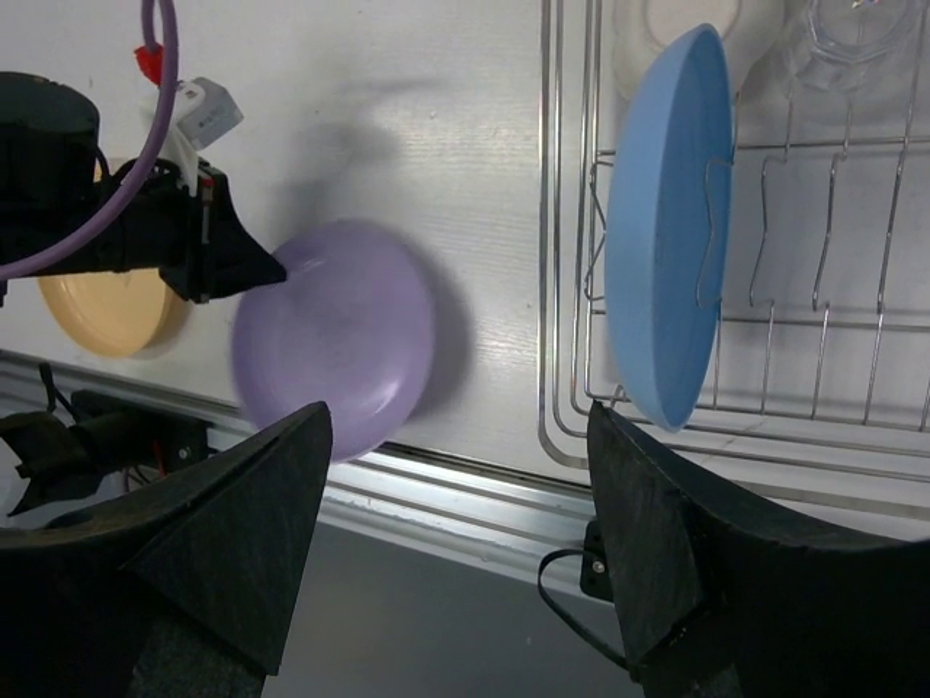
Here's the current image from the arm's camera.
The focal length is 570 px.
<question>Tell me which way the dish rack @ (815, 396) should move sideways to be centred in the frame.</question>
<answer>Left.</answer>
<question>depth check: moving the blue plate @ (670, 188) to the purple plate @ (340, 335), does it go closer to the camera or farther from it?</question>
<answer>Farther.</answer>
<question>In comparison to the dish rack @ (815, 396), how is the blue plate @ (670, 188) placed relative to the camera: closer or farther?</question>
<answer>Closer.</answer>
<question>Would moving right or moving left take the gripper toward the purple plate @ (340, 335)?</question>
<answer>Left.</answer>
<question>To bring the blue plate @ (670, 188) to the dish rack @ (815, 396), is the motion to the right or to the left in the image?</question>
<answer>Right.</answer>
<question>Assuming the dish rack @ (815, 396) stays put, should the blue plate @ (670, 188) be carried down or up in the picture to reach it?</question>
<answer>Down.</answer>
